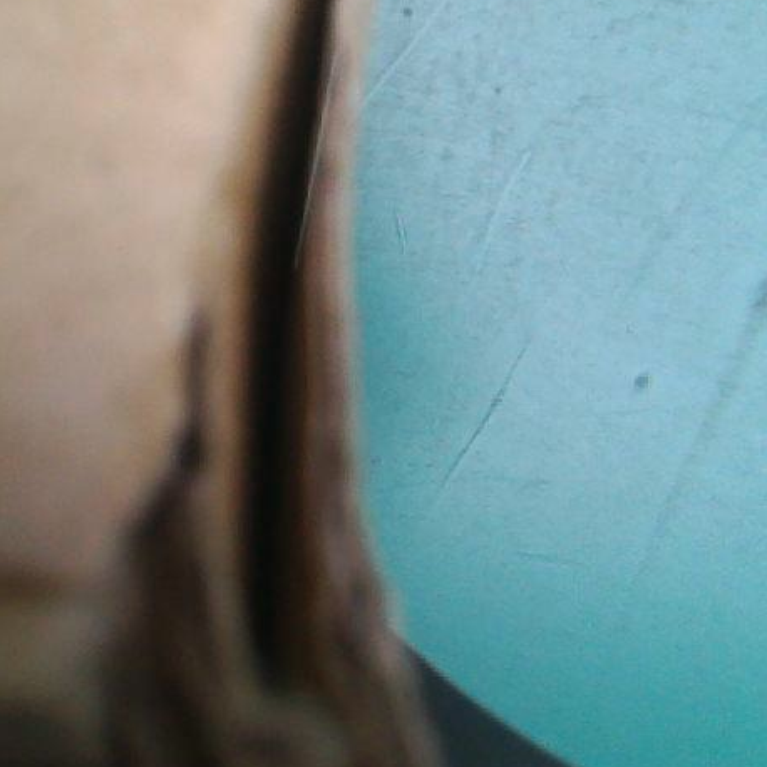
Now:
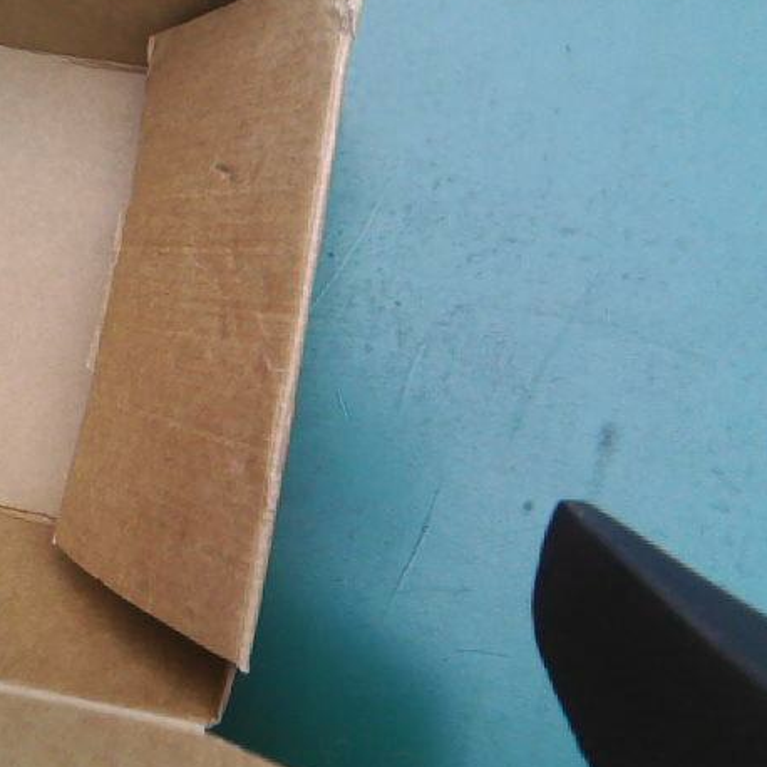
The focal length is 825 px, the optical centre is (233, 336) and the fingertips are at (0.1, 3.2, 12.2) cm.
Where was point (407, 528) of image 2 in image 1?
[473, 401]
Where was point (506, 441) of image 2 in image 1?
[625, 293]
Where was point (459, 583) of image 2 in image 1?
[534, 474]
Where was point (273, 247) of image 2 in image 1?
out of view
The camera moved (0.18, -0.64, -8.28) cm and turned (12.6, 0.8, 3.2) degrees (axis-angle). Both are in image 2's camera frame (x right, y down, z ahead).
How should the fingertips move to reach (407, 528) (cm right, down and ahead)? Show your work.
Match in image 1: (473, 401)
Lens distortion: small
Corrected for the turn = (473, 401) rotated by (-12.6, -0.8, -3.2) degrees = (479, 575)
Parallax in x = 479 - 407 = 72 px
Pixels from centre = 479 - 233 = 246 px
Depth = (focal length * move right - pixels from centre * move ahead) / parallax = (825 * 0.18 - 246 * (-8.28)) / 72 = (148.5 - (-2036.88)) / 72 = 2185.38 / 72 = 30.4 cm
Right of the camera = (x - centre x) * depth / focal length = (407 - 233) * 30.4 / 825 = 6.4 cm
Down from the camera = (y - centre y) * depth / focal length = (528 - 336) * 30.4 / 825 = 7.1 cm
Offset = (right, down, depth) - fingertips = (6.4, 7.1, 30.4) - (0.1, 3.2, 12.2) = (6.3, 3.9, 18.2) cm
Is that point where the fingertips would close? no
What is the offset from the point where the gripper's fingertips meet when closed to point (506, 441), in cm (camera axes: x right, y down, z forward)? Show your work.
Match in image 1: (625, 293)
Lens distortion: small
Corrected for the turn = (625, 293) rotated by (-12.6, -0.8, -3.2) degrees = (617, 454)
Parallax in x = 617 - 506 = 111 px
Pixels from centre = 617 - 233 = 384 px
Depth = (focal length * move right - pixels from centre * move ahead) / parallax = (825 * 0.18 - 384 * (-8.28)) / 111 = (148.5 - (-3179.52)) / 111 = 3328.02 / 111 = 30.0 cm
Right of the camera = (x - centre x) * depth / focal length = (506 - 233) * 30.0 / 825 = 9.9 cm
Down from the camera = (y - centre y) * depth / focal length = (441 - 336) * 30.0 / 825 = 3.8 cm
Offset = (right, down, depth) - fingertips = (9.9, 3.8, 30.0) - (0.1, 3.2, 12.2) = (9.8, 0.6, 17.8) cm
Is that point where the fingertips would close? no
